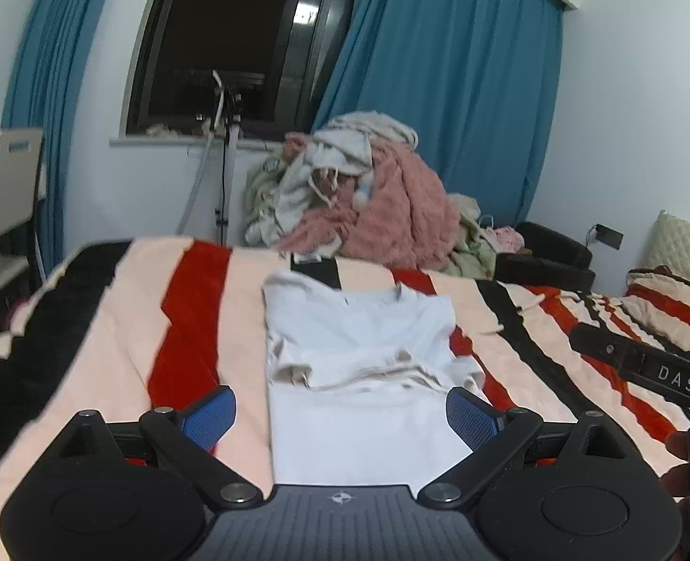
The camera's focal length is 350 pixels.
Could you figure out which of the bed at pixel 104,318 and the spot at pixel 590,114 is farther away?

The more distant is the spot at pixel 590,114.

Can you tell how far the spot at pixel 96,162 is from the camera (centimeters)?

That's 136.9 cm.

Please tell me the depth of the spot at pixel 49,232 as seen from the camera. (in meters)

The depth is 1.294 m.

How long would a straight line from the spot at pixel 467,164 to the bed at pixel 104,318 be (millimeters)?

I'd say 1925 mm.

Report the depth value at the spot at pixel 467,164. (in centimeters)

184.0 cm.

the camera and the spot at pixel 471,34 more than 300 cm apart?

No

